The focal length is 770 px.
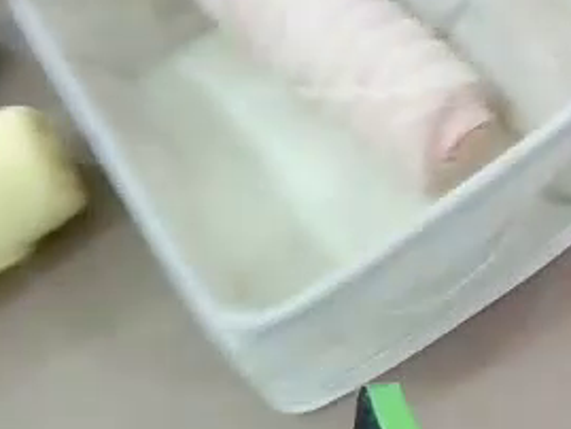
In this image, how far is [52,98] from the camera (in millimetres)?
532

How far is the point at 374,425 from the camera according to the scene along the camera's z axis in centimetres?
12.9

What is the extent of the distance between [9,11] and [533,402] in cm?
48.2

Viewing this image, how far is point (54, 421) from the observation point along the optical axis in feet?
1.415

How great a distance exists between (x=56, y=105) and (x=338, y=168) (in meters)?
0.215

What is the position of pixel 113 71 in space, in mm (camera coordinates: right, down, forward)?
(-112, -95, 493)

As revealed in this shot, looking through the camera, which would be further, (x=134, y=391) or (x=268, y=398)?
(x=134, y=391)

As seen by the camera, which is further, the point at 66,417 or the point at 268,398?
the point at 66,417

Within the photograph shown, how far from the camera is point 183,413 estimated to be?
41.6cm

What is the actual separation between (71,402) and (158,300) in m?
0.081

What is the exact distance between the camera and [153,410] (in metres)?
0.420

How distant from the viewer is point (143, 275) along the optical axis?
0.456m

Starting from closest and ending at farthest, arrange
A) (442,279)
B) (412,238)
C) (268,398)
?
(412,238) < (442,279) < (268,398)

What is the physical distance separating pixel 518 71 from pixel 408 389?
17.5 centimetres

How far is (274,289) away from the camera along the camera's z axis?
42.9 centimetres

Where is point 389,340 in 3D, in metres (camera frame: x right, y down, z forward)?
(0.053, 0.062, 0.377)

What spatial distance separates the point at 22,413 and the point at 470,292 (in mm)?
272

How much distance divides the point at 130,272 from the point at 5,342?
95 mm

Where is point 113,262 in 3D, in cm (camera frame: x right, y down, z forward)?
(-10.5, 2.9, 46.3)

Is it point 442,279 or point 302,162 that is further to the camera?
point 302,162

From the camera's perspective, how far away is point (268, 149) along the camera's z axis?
1.531ft

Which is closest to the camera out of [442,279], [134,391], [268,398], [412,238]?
[412,238]

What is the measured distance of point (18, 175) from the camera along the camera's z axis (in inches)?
16.91
